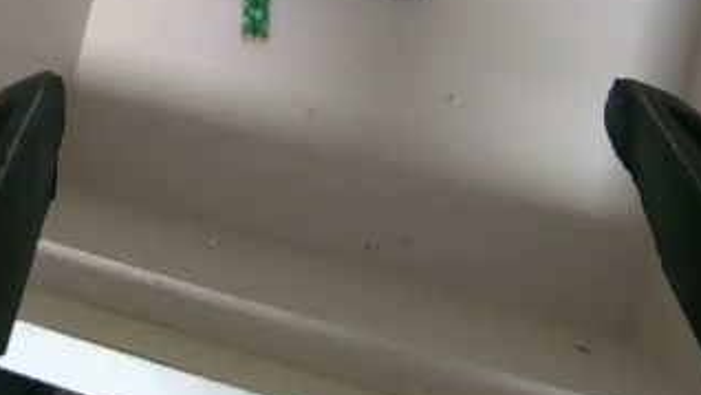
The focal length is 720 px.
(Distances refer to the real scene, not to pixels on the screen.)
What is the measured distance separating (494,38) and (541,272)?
130 millimetres

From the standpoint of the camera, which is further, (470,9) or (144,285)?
(470,9)

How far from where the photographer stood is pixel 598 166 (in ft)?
1.303

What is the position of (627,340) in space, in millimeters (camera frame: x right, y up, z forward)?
(141, -72, 391)

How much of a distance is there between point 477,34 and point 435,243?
118 mm

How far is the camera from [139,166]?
0.415m

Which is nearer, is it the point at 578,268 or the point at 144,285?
the point at 144,285

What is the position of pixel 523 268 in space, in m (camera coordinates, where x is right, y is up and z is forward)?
(0.093, -0.037, 0.407)

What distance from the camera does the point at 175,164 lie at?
0.415 metres

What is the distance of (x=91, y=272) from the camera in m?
0.283

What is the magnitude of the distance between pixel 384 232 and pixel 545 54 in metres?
0.132

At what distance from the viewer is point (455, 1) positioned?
0.395 metres

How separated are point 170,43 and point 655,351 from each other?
0.301 metres

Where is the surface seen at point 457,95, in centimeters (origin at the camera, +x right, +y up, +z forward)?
(5.8, 5.7, 40.0)

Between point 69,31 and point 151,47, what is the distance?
0.047 metres

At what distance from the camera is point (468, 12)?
395mm

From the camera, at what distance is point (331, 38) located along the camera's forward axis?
40.3 centimetres

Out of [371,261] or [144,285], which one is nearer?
[144,285]

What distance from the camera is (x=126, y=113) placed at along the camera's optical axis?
1.351 feet

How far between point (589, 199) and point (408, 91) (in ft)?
0.370

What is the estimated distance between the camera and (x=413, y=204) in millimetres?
408
